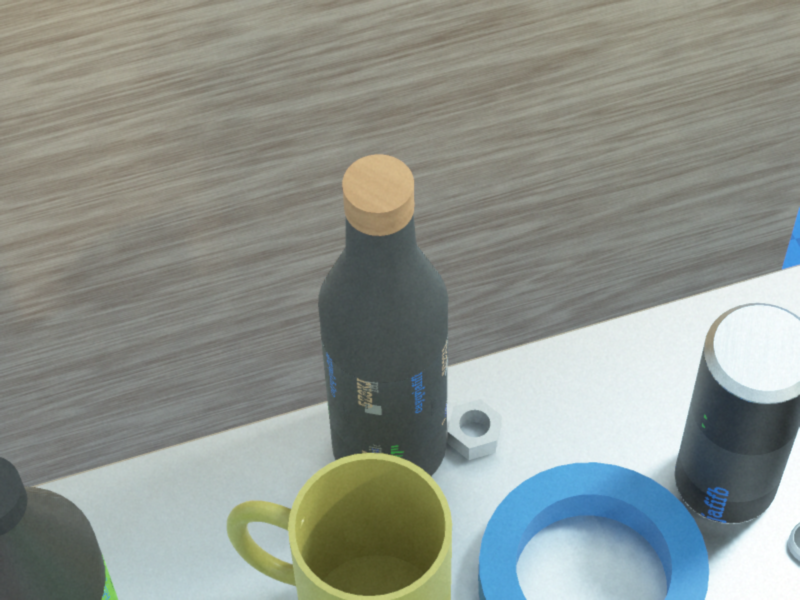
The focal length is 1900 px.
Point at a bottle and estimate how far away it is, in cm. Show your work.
Location: (384, 325)
Edge pixels: (319, 316), (447, 316)
Span in the image = 447 - 319 = 128 px
True span ≈ 5.8 cm
Distance = focal length · true span / span in the image = 1900 · 5.8 / 128 = 86.1 cm
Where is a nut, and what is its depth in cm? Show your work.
Location: (479, 416)
Edge pixels: (468, 459), (480, 399)
Span in the image = √((480 - 468)² + (459 - 399)²) = 61 px
True span ≈ 3.2 cm
Distance = focal length · true span / span in the image = 1900 · 3.2 / 61 = 99.7 cm
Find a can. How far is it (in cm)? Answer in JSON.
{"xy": [741, 414], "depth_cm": 86.4}
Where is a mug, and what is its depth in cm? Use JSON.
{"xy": [357, 533], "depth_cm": 92.8}
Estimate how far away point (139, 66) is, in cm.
108.5
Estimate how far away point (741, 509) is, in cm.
94.4
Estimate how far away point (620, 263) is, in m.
1.443
